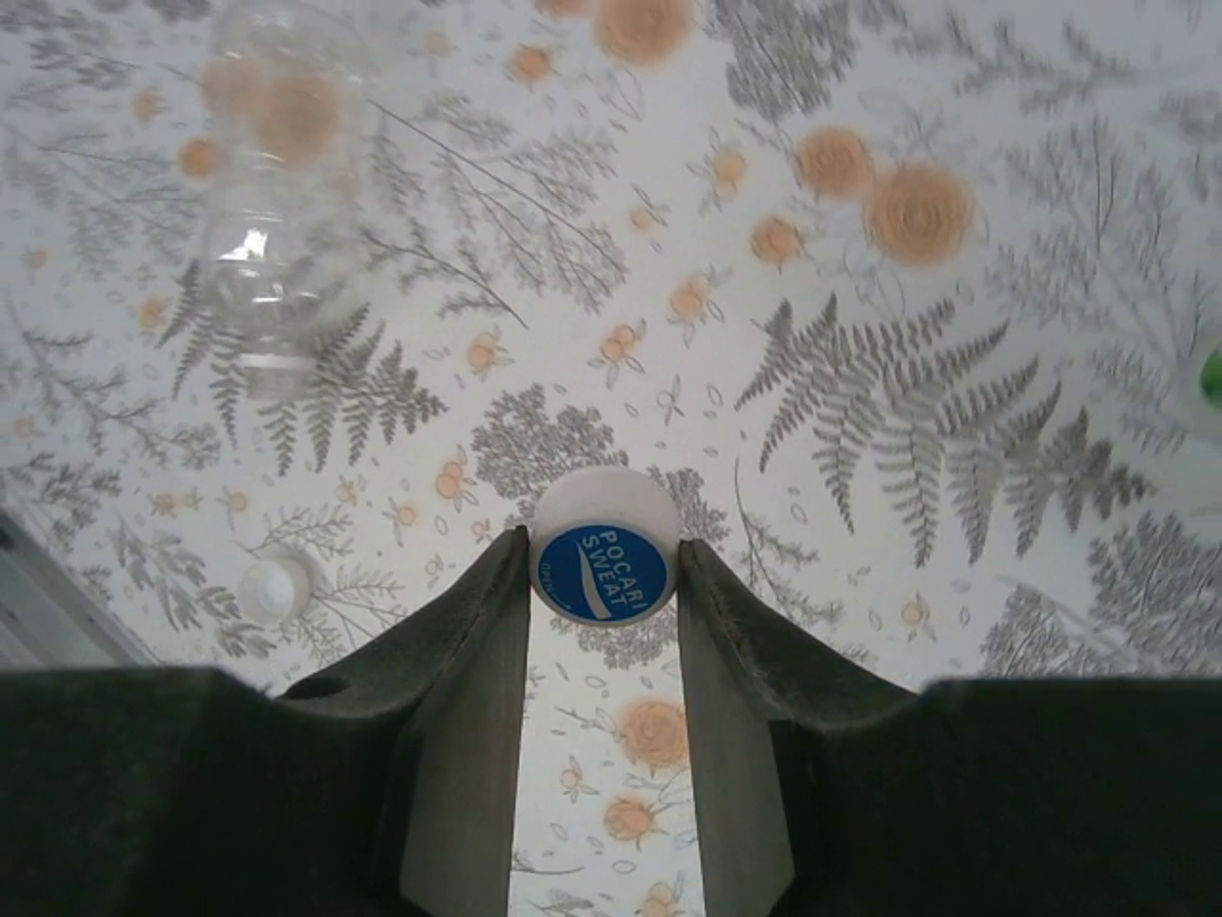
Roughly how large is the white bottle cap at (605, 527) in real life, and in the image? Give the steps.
Real size: about 3.1 cm
Edges: (599, 625), (610, 467)
Size in the image = sqrt((610 - 599)^2 + (625 - 467)^2) = 158 px
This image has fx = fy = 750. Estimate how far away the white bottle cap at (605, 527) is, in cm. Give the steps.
Distance from the camera = focal length * real size / size in the image = 750 * 3.1 / 158 = 14.7 cm
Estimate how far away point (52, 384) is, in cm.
38.8
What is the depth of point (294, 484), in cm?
35.5
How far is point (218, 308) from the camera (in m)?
0.37
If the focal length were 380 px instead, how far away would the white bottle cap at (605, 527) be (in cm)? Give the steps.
Distance from the camera = focal length * real size / size in the image = 380 * 3.1 / 158 = 7.5 cm
